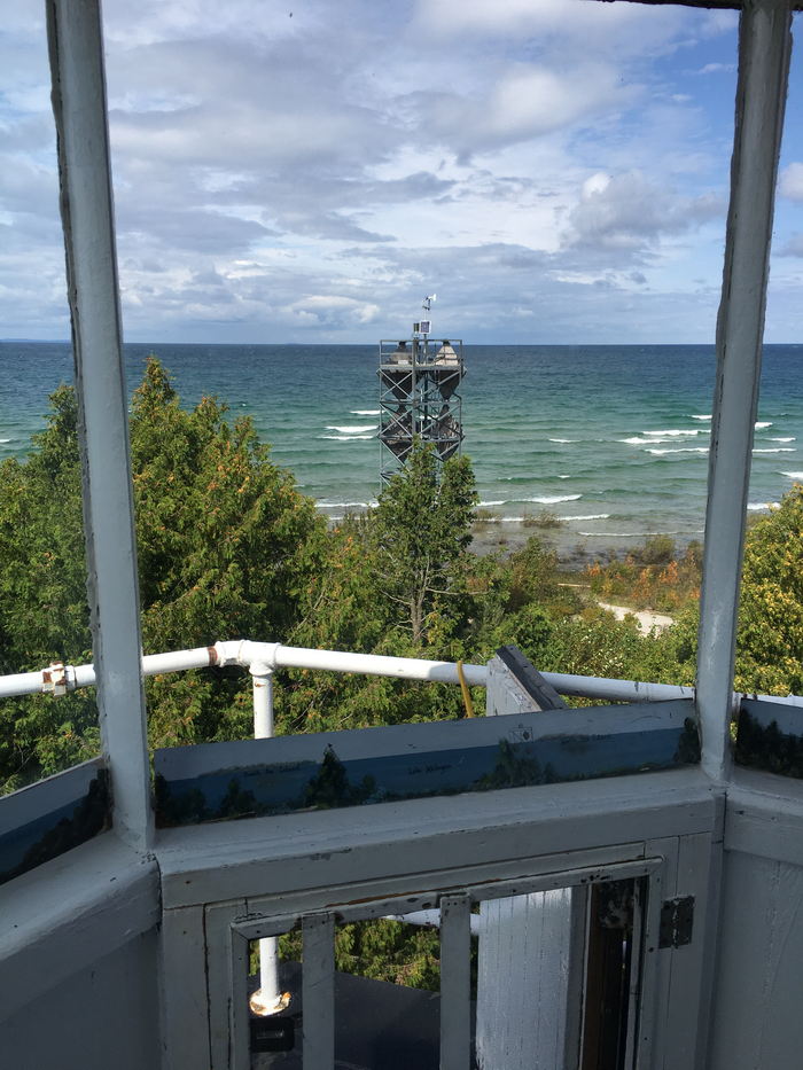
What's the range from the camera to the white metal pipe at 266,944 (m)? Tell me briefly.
The distance from the camera to the white metal pipe at 266,944 is 3.44 meters.

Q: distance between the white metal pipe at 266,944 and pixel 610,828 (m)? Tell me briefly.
The distance of the white metal pipe at 266,944 from pixel 610,828 is about 1.64 meters.

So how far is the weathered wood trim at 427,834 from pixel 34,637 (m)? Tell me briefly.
Measured point to point, the weathered wood trim at 427,834 and pixel 34,637 are 0.71 meters apart.

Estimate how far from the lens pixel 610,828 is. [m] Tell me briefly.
Measured from the camera, pixel 610,828 is 2.12 meters away.

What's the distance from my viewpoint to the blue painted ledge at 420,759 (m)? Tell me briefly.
The estimated depth of the blue painted ledge at 420,759 from the camera is 2.13 meters.

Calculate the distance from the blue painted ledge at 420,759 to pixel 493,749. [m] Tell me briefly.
A string stretched from the blue painted ledge at 420,759 to pixel 493,749 would measure 0.13 meters.

